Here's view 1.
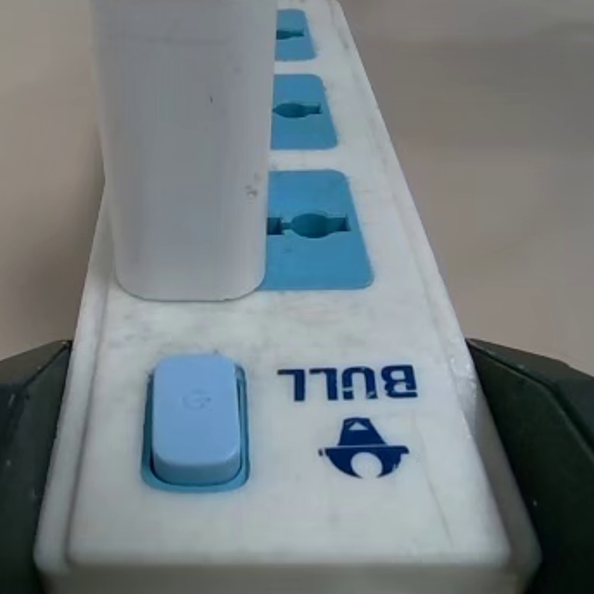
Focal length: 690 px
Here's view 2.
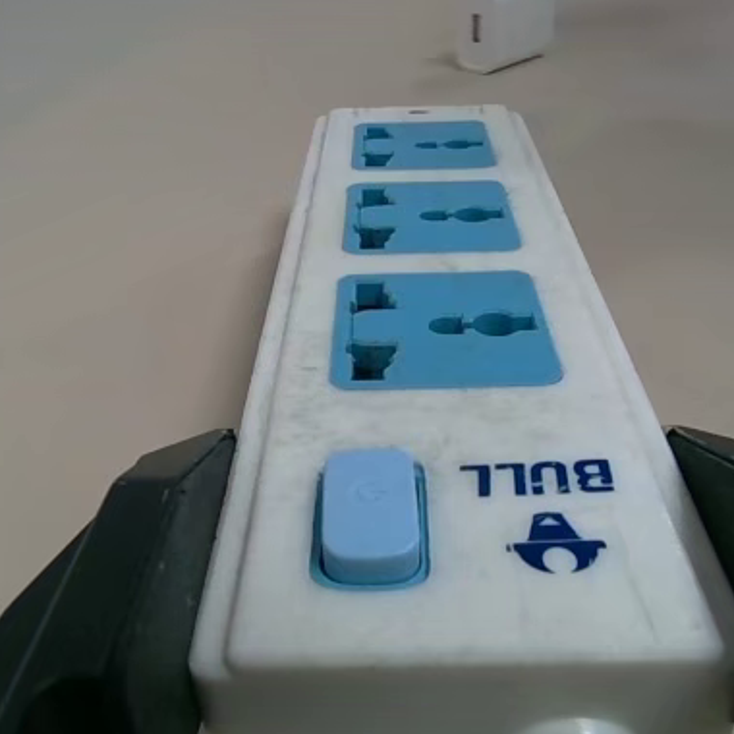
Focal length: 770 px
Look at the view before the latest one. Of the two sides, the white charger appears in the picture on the left.
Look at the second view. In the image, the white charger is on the right.
